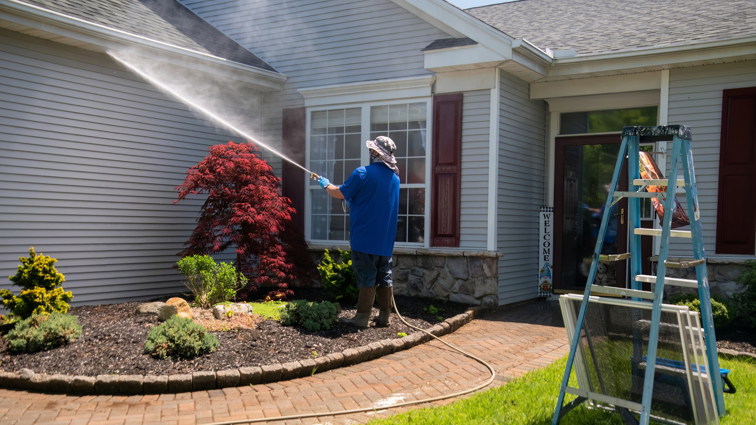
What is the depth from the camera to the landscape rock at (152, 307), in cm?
638.7
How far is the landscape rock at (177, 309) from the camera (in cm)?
575.8
